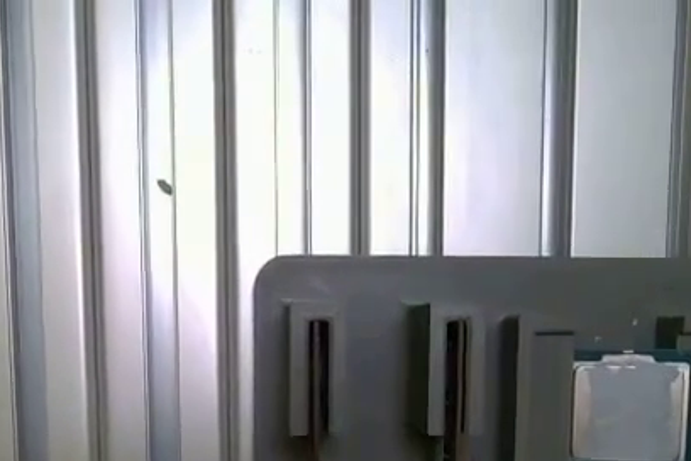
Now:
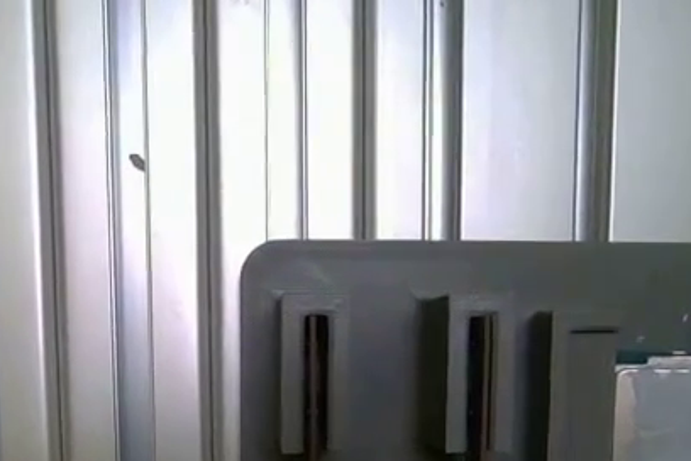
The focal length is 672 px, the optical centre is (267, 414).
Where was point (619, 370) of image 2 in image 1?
[577, 366]
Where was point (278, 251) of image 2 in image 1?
[286, 265]
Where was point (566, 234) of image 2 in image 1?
[532, 250]
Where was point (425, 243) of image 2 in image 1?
[411, 258]
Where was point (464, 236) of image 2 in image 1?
[446, 248]
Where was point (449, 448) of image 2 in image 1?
[431, 432]
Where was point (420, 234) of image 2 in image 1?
[408, 246]
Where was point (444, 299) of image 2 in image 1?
[426, 306]
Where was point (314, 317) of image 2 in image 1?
[317, 323]
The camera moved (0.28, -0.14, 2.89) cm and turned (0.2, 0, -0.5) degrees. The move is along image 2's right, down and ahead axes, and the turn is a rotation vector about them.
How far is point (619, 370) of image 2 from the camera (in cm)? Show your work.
In image 1: (577, 366)
Lens distortion: small
Corrected for the turn = (577, 366) rotated by (-0.2, 0, 0.5) degrees = (577, 371)
Parallax in x = 577 - 619 = -42 px
Pixels from centre = 577 - 267 = 310 px
Depth = (focal length * move right - pixels from centre * move ahead) / parallax = (672 * 0.28 - 310 * 2.89) / (-42) = (188.16 - 895.9) / (-42) = -707.74 / (-42) = 16.9 cm
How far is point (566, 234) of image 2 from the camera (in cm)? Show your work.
In image 1: (532, 250)
Lens distortion: small
Corrected for the turn = (532, 250) rotated by (-0.2, 0, 0.5) degrees = (533, 255)
Parallax in x = 533 - 566 = -33 px
Pixels from centre = 533 - 267 = 266 px
Depth = (focal length * move right - pixels from centre * move ahead) / parallax = (672 * 0.28 - 266 * 2.89) / (-33) = (188.16 - 768.74) / (-33) = -580.58 / (-33) = 17.6 cm
